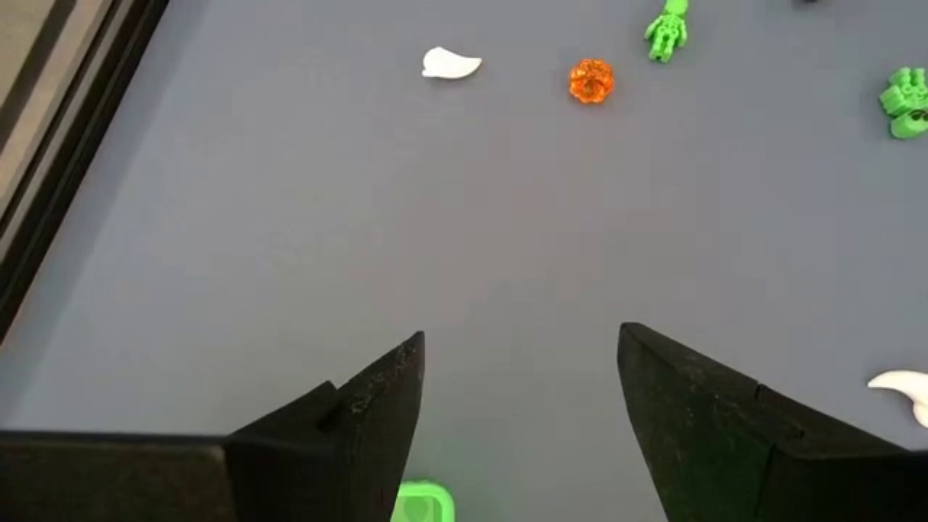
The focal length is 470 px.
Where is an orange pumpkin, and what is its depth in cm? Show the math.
Location: (590, 73)
Endpoints: (570, 81), (614, 81)
Span in the image = 614 - 570 = 44 px
Actual span ≈ 2.3 cm
Depth = focal length × actual span / span in the image = 470 × 2.3 / 44 = 24.6 cm
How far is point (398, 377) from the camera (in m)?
0.081
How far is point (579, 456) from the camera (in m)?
0.221
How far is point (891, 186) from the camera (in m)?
0.233
